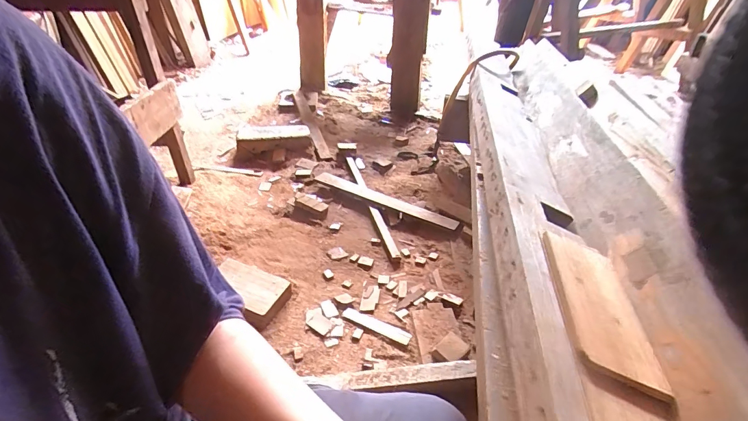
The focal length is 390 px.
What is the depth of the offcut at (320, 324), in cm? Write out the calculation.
Opposite edges: (310, 317), (329, 332)
True size ≈ 5.2 cm
Size in pixels = √((329 - 310)² + (332 - 317)²) = 24 px
Distance from the camera = focal length × true size / size in pixels = 390 × 5.2 / 24 = 84.5 cm
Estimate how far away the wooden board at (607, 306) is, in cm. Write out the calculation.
Opposite edges: (544, 232), (673, 401)
True size ≈ 25.7 cm
Size in pixels = √((673 - 544)² + (401 - 232)²) = 213 px
Distance from the camera = focal length × true size / size in pixels = 390 × 25.7 / 213 = 47.1 cm
